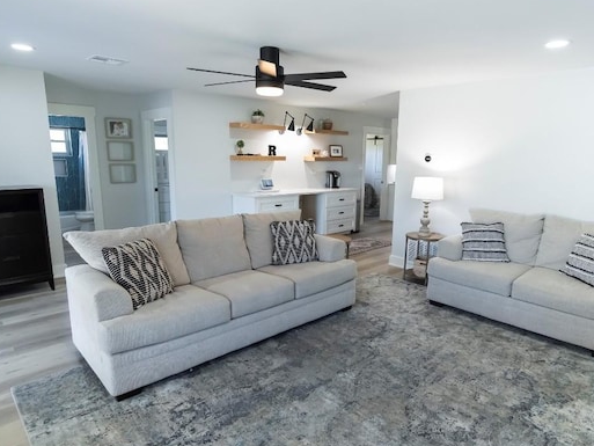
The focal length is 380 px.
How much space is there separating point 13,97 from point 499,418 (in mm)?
5219

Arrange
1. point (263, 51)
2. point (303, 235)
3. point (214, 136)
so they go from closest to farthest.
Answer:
1. point (263, 51)
2. point (303, 235)
3. point (214, 136)

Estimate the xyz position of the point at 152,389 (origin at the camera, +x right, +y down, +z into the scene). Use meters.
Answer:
(-0.91, 1.05, 2.47)

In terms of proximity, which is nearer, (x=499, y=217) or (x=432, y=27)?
(x=432, y=27)

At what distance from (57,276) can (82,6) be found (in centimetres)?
339

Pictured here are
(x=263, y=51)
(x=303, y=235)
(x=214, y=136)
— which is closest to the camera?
(x=263, y=51)

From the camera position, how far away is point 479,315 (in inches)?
139

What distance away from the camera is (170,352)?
252 cm

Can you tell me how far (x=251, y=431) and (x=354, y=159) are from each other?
6.61 m

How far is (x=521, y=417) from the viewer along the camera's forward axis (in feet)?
7.08

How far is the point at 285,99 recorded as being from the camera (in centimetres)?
602

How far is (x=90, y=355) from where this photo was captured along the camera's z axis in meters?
2.59

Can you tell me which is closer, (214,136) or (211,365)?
(211,365)

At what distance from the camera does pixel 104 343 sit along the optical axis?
2.28 m

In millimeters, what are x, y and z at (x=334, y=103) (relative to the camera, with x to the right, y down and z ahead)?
(623, -1978, 6371)

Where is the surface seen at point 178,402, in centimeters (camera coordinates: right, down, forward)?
(-71, 108, 234)

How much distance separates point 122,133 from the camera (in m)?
6.01

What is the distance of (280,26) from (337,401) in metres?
2.42

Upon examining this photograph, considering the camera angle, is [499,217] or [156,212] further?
[156,212]

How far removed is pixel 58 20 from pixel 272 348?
2692 mm

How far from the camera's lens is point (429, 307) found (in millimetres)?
3773

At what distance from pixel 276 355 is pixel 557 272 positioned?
2576 mm

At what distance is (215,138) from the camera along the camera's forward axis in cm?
577
